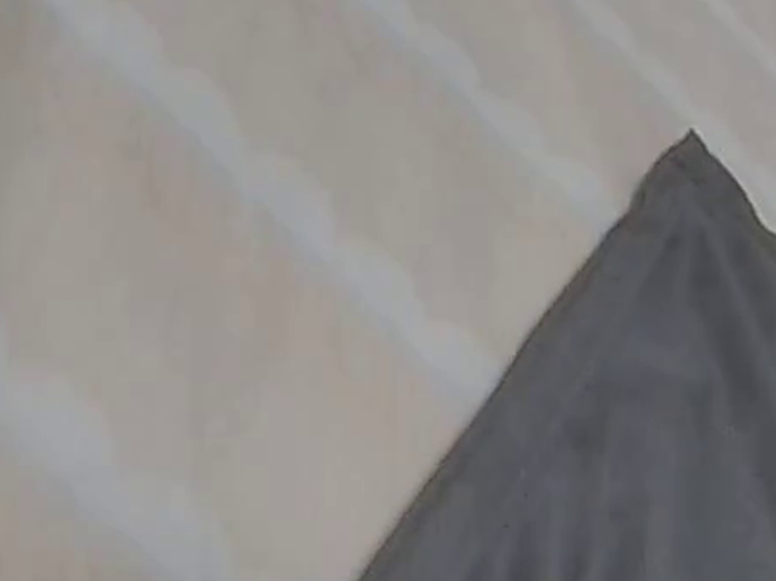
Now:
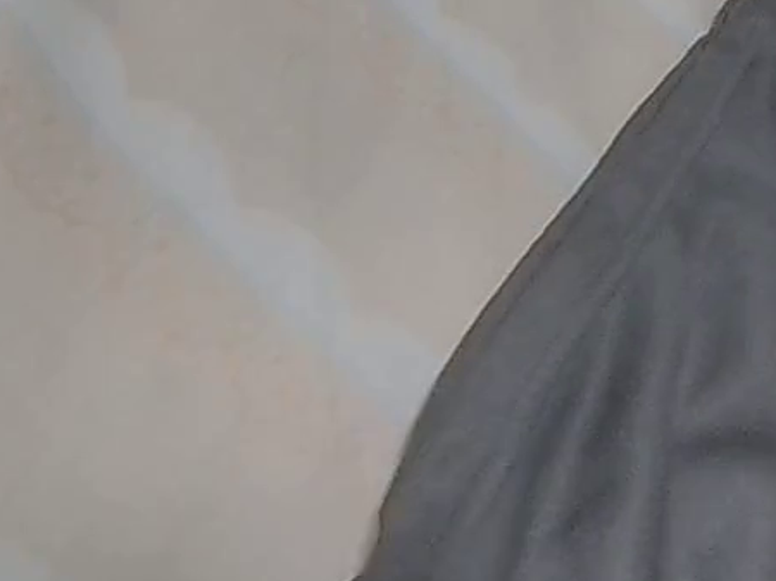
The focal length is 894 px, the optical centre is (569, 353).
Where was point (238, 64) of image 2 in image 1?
[118, 320]
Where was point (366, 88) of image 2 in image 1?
[250, 332]
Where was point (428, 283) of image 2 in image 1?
[310, 539]
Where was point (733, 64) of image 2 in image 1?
[650, 246]
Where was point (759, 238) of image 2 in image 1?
[667, 441]
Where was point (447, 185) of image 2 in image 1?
[332, 429]
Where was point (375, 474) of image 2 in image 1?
out of view
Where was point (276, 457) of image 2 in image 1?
out of view
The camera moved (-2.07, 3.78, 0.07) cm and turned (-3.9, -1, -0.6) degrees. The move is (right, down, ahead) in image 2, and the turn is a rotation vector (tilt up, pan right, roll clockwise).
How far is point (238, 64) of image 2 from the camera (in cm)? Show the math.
In image 1: (118, 320)
Lens distortion: too large to triangulate
Depth by eye ≈ 16.4 cm
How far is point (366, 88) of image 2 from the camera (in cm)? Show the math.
In image 1: (250, 332)
Lens distortion: too large to triangulate
Depth by eye ≈ 18.0 cm
